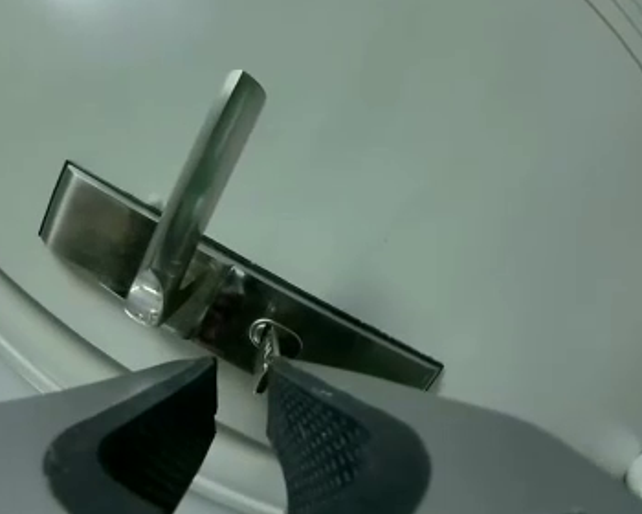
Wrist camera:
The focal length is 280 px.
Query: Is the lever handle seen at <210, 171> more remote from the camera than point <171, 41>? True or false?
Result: False.
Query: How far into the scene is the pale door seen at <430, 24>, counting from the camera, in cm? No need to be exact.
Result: Roughly 17 cm.
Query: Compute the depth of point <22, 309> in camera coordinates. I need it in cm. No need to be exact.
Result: Roughly 17 cm.
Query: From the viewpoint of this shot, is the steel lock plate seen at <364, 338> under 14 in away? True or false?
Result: True.
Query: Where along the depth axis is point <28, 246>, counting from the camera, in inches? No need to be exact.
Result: Roughly 6 in.
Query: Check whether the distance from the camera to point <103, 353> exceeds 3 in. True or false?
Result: True.
